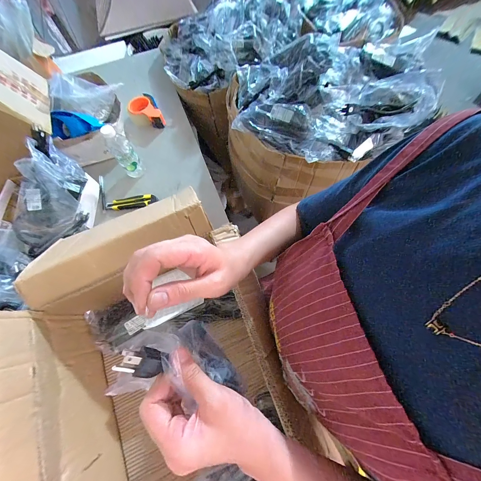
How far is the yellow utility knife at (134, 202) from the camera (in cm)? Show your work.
Edges: (104, 208), (157, 198)
Real span parallel to the image plane ~ 16.4 cm
Span in pixels = sqrt((157 - 104)**2 + (208 - 198)**2) = 54 px
Focal length ~ 220 px
Distance from the camera = focal length * real span / span in pixels = 220 * 16.4 / 54 = 66.8 cm
